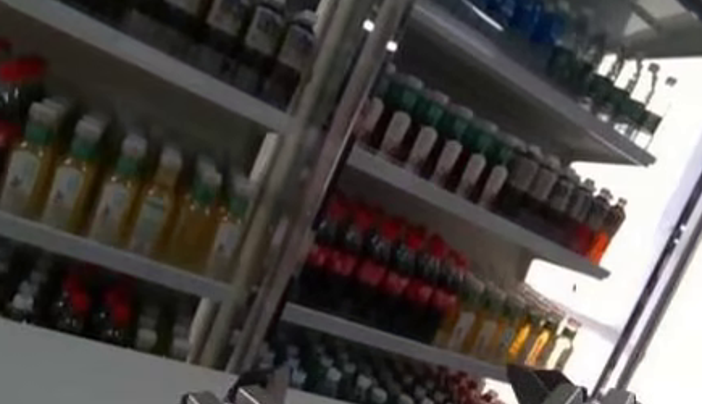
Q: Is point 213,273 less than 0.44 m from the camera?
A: no
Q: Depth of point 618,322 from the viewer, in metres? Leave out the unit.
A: 1.471
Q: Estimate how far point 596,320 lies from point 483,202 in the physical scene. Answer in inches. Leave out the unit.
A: 21.6
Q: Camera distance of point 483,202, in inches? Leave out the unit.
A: 51.1
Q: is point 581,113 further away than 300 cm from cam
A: no
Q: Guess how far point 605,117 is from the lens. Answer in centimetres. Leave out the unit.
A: 143.5
